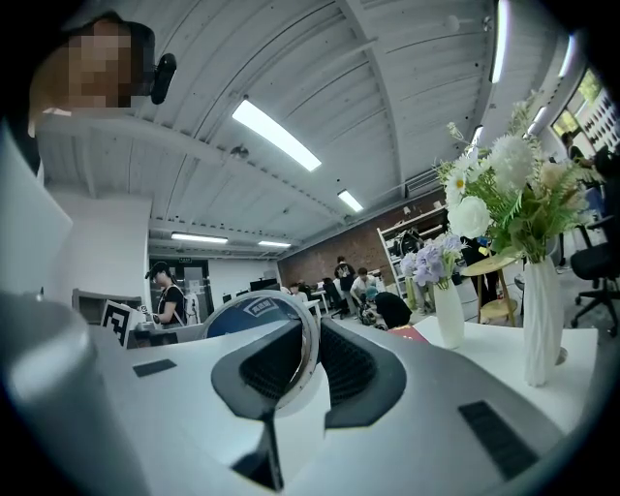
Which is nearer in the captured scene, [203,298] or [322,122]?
[322,122]

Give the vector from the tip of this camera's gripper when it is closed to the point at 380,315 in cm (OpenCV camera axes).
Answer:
(105.9, 97.4, 188.2)

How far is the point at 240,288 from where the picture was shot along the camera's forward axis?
4.786 metres

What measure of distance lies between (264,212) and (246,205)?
0.510 meters

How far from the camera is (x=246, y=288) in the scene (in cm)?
492.7

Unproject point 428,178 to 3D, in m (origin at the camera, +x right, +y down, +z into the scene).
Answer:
(3.087, -1.805, 3.023)

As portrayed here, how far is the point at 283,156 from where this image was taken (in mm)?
1937

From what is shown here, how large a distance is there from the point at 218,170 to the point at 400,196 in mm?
4584

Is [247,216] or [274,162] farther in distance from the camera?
[247,216]

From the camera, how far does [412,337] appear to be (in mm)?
350

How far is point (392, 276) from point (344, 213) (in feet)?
7.736

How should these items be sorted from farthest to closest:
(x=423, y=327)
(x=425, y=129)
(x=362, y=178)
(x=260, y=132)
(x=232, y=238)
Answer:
(x=232, y=238) > (x=362, y=178) > (x=425, y=129) > (x=260, y=132) > (x=423, y=327)

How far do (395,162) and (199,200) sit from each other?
3.877 m

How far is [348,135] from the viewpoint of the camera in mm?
1805

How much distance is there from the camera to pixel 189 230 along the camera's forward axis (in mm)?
2669

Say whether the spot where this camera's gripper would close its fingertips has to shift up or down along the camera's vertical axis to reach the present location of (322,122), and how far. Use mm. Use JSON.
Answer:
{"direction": "up", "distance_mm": 1655}

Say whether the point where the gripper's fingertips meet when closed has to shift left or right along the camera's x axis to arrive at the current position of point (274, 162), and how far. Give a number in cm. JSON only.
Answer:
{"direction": "left", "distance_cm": 53.5}

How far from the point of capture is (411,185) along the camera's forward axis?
321.7 centimetres

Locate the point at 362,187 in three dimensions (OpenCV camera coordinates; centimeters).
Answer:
(124.6, -144.1, 326.1)

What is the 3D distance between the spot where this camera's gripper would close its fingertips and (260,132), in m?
1.607

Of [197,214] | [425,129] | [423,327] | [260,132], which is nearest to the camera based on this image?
[423,327]

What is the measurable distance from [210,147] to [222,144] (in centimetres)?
15.0

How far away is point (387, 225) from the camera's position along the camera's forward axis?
4.119m

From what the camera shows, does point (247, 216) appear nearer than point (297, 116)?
No

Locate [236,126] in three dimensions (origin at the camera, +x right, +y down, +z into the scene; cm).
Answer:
(-84.6, -139.1, 129.3)

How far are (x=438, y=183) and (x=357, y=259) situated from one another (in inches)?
130.82

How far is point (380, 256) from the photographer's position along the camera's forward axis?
4.127m
